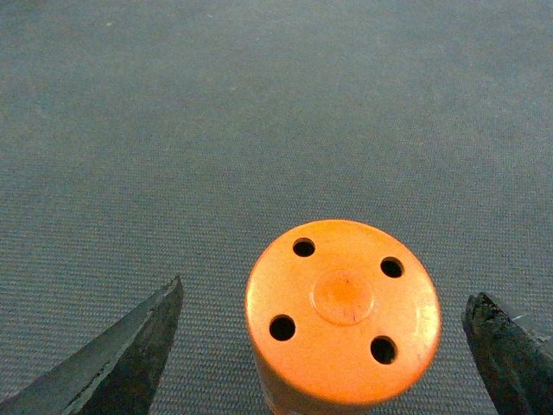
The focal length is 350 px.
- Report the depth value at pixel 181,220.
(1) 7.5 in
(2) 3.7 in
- 1
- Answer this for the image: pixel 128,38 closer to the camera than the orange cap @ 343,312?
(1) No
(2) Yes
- 1
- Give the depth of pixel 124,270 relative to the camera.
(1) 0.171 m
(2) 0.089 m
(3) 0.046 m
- 1
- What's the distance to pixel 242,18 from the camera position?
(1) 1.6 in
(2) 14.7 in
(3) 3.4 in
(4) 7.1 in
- 2
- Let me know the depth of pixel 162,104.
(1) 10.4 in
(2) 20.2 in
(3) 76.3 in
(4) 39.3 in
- 1
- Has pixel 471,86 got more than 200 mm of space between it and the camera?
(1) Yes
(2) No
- 1
